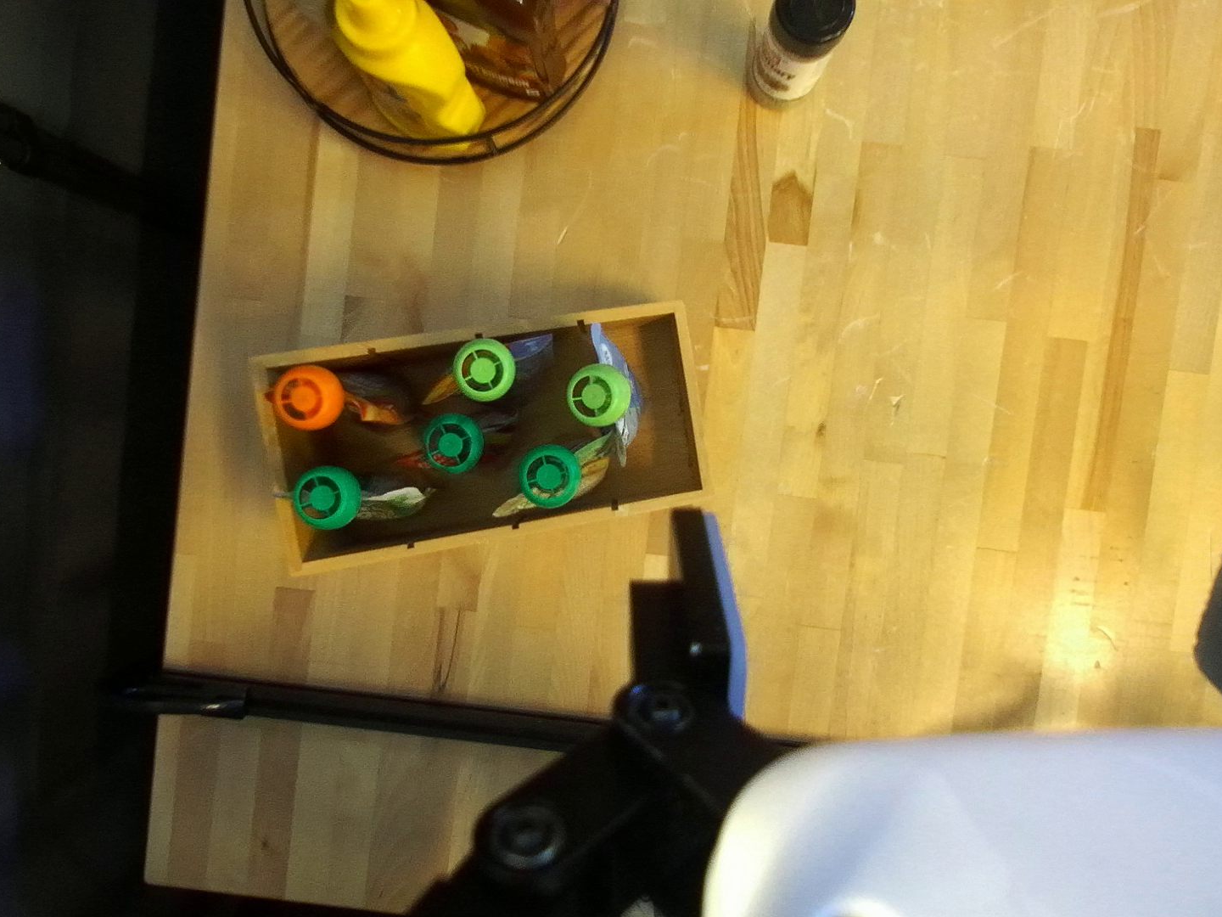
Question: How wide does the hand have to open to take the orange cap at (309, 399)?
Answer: 1.3 inches

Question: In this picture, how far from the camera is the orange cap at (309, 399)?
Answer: 17.7 inches

